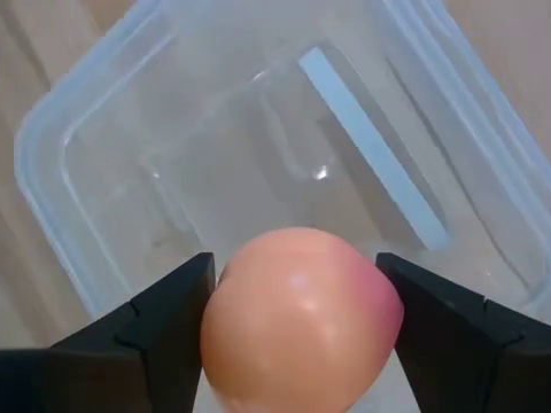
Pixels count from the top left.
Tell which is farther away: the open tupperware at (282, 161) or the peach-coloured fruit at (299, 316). the open tupperware
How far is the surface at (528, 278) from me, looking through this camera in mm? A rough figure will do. roughly 170 mm
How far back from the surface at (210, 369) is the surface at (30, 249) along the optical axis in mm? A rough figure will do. roughly 167 mm
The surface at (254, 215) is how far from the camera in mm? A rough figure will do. roughly 202 mm
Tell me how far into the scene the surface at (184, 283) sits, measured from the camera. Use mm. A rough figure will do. roughly 82 mm
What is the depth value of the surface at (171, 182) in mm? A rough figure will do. roughly 214 mm
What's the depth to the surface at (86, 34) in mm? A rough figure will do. roughly 219 mm
